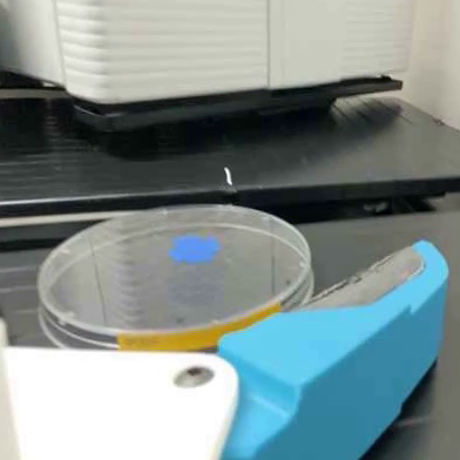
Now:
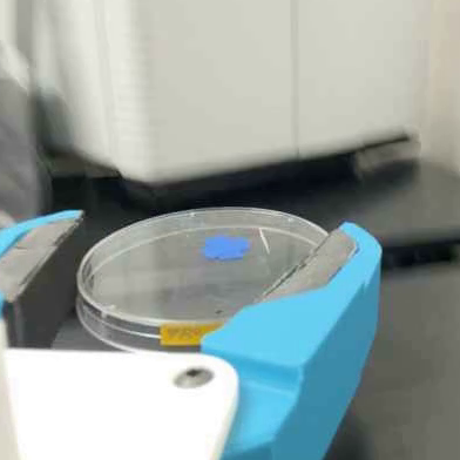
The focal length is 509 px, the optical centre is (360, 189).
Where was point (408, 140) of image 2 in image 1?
[390, 80]
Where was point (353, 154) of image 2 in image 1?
[330, 88]
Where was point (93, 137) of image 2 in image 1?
[42, 57]
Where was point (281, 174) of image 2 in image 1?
[251, 108]
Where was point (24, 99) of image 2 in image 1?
out of view
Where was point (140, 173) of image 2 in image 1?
[92, 96]
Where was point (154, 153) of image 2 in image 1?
[107, 74]
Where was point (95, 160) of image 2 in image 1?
[44, 82]
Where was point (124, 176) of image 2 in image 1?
[76, 100]
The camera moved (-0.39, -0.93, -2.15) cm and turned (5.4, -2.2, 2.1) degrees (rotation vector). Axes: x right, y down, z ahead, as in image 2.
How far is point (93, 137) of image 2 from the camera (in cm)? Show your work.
Match in image 1: (42, 57)
Lens distortion: too large to triangulate
Depth by eye: about 36.7 cm
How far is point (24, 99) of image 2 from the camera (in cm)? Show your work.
Match in image 1: out of view, so can't triangulate
Depth by eye: about 32.1 cm
